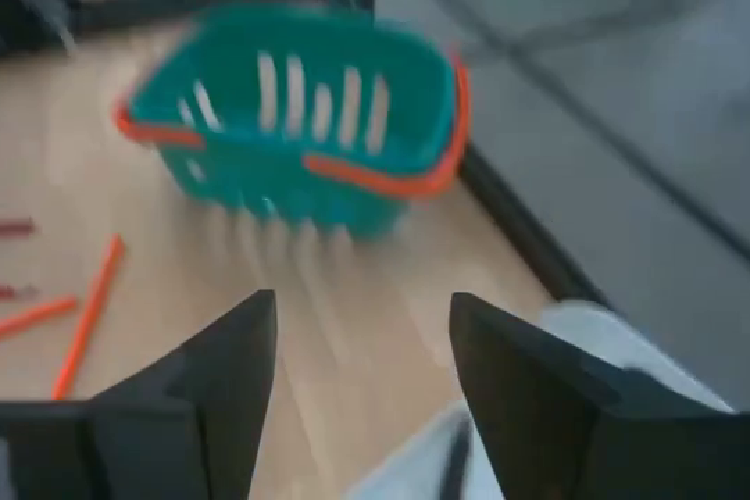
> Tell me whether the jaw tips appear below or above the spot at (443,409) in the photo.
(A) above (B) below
A
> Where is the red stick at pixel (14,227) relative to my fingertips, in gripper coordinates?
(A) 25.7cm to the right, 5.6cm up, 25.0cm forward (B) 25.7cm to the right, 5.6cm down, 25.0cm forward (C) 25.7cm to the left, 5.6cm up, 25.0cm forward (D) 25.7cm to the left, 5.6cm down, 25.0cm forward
D
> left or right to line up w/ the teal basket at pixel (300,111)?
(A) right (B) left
B
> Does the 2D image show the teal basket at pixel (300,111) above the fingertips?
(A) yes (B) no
A
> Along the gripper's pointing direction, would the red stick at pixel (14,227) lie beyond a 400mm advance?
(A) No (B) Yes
A
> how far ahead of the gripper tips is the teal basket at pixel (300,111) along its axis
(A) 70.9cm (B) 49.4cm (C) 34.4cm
C
